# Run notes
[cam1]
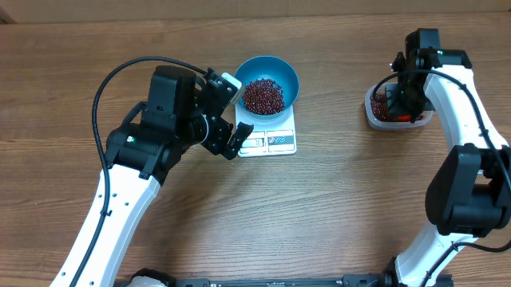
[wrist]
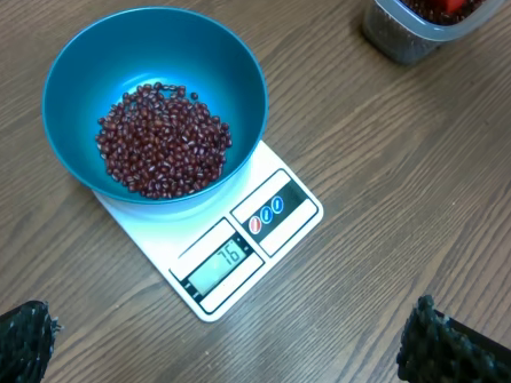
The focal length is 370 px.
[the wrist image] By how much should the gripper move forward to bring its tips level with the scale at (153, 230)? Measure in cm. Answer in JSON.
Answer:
{"answer_cm": 20.6}
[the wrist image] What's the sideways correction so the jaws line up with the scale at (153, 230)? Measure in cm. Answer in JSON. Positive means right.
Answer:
{"right_cm": -7.0}
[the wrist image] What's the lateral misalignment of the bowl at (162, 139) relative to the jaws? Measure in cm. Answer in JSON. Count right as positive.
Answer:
{"right_cm": -6.3}
